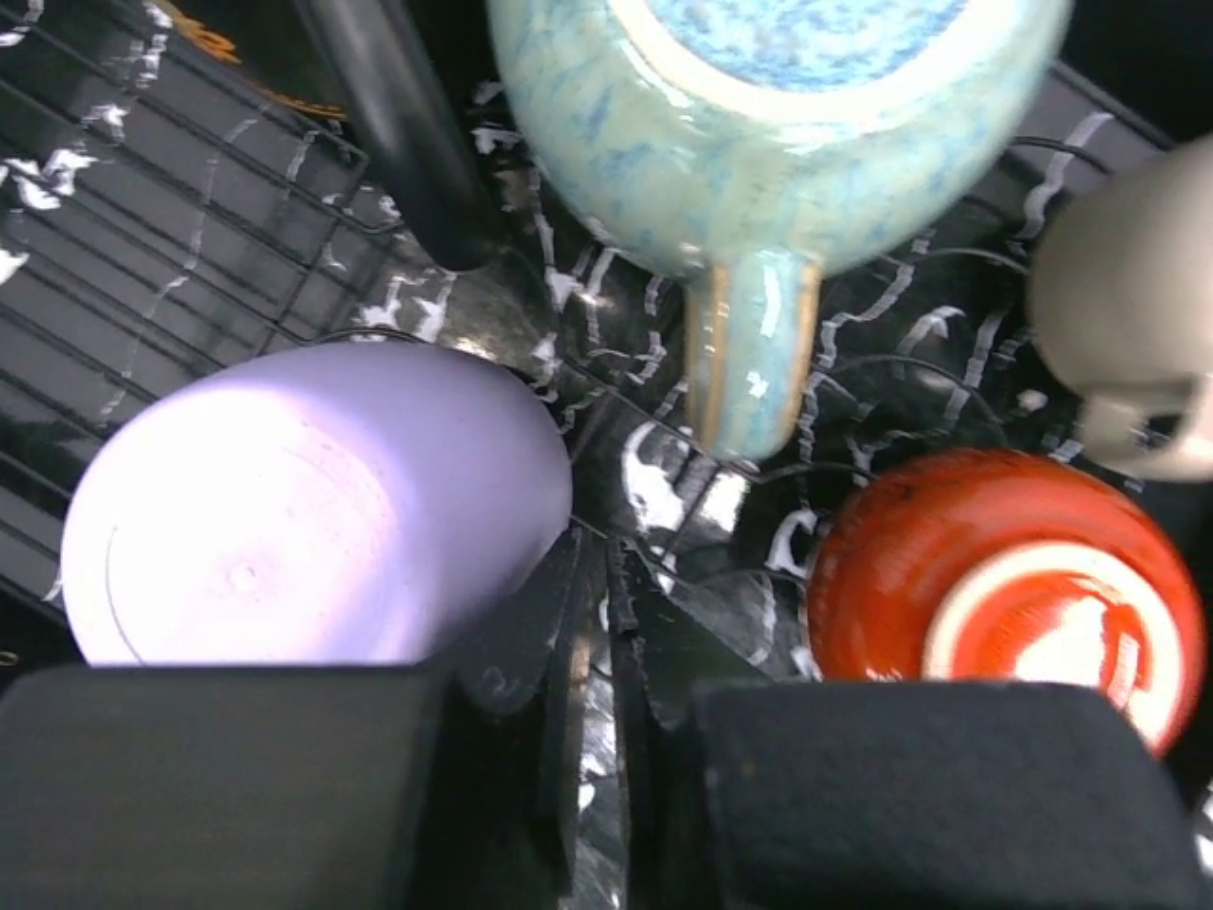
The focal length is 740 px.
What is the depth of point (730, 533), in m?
0.231
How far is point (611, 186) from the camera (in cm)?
13.1
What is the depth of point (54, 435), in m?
0.227
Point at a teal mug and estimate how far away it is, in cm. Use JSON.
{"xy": [751, 146], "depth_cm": 11.5}
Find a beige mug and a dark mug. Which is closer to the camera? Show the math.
Beige mug: pixel (1122, 266), depth: about 16.7 cm
Dark mug: pixel (368, 65), depth: about 11.4 cm
Depths: 11.4 < 16.7
Closer: dark mug
